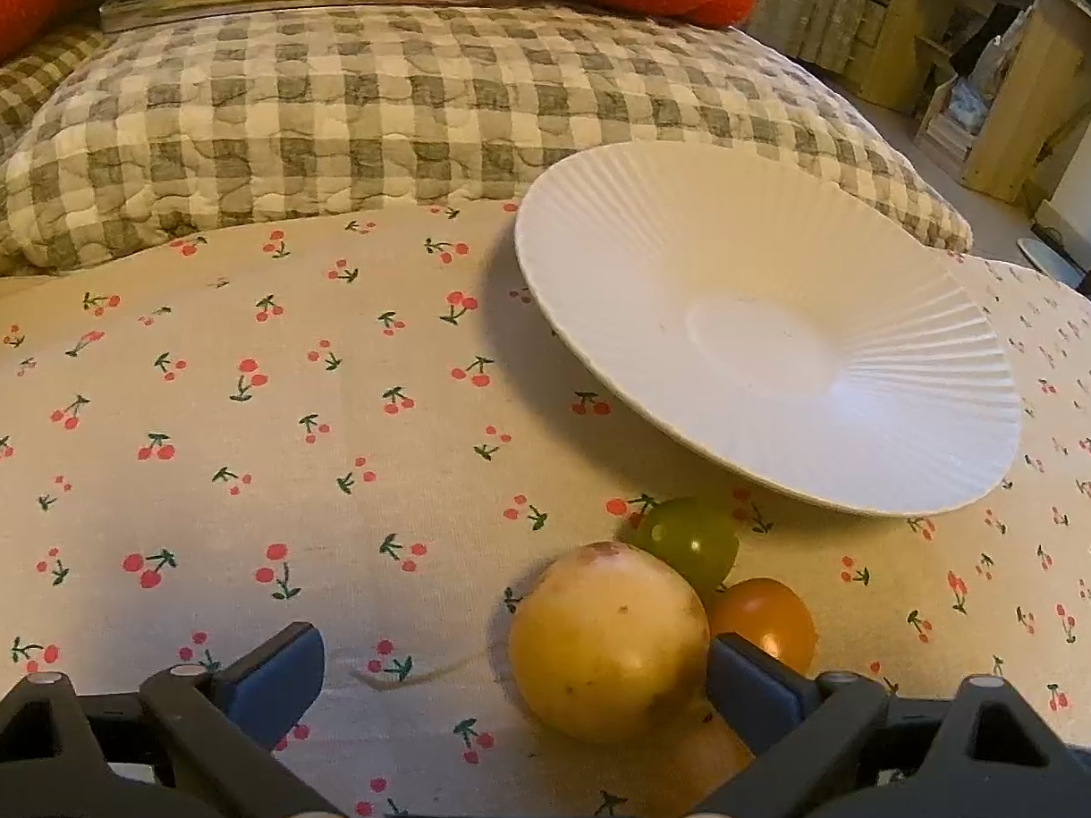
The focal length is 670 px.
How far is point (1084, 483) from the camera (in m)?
0.258
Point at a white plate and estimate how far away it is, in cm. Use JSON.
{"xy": [749, 305], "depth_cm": 26.9}
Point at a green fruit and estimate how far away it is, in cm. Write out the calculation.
Pixel: (690, 535)
Edges: (653, 508), (732, 568)
Size in pixels = sqrt((732 - 653)^2 + (568 - 508)^2) = 99 px
Real size: about 2.9 cm
Distance = focal length * real size / size in pixels = 670 * 2.9 / 99 = 19.6 cm
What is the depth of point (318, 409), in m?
0.219
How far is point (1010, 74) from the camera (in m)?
1.143
